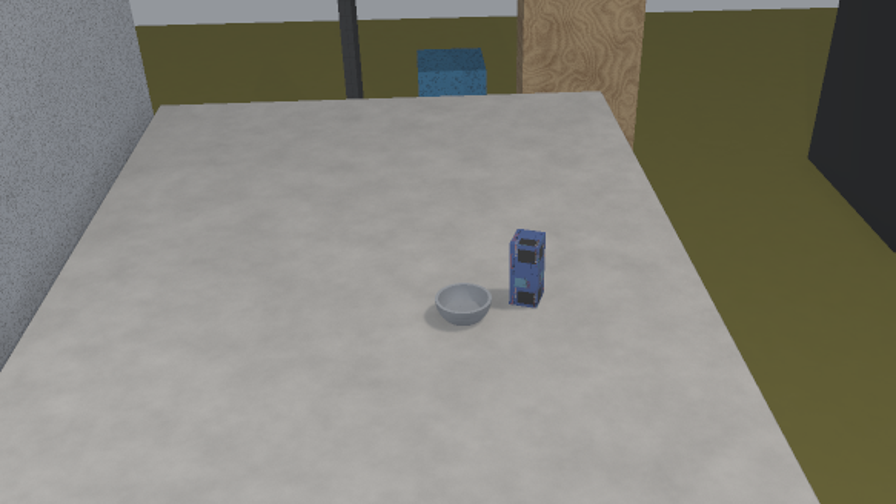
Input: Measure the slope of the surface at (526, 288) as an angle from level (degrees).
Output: 90°
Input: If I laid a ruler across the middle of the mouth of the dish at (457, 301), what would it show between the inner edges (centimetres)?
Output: 6 centimetres
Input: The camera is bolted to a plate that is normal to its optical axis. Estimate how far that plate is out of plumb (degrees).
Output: 30°
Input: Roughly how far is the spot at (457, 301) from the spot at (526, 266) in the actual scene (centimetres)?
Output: 9 centimetres
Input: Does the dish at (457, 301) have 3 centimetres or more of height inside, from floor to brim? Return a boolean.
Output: false
